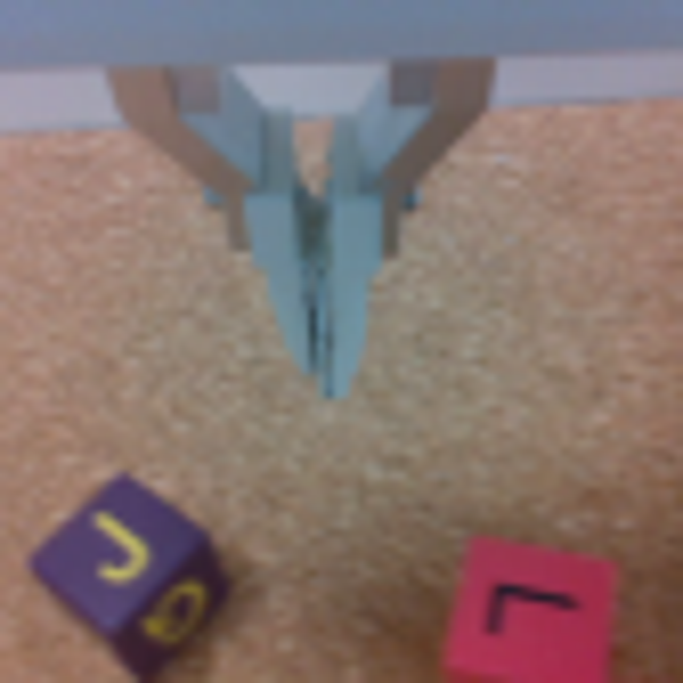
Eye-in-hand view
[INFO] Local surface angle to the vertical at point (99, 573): 84 degrees
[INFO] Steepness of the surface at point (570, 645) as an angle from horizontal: 4 degrees
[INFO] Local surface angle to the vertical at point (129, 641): 3 degrees
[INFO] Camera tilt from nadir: 41 degrees
